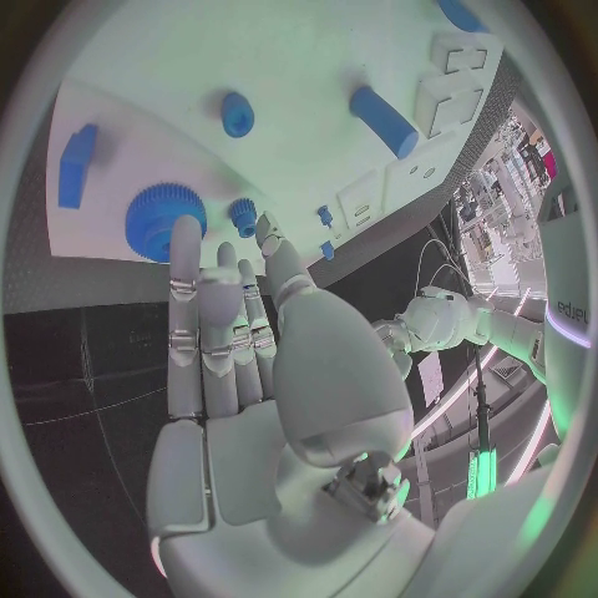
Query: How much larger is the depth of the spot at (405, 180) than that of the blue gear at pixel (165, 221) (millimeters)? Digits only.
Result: 99
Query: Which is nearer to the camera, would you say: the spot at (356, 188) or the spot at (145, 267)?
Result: spot at (145, 267)
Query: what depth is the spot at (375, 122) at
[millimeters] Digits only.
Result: 64
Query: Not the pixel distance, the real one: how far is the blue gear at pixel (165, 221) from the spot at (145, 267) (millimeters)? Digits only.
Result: 82
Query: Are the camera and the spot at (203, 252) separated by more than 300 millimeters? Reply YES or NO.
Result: NO.
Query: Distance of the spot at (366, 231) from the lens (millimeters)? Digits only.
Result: 327
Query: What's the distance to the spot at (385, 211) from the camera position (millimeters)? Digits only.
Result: 252
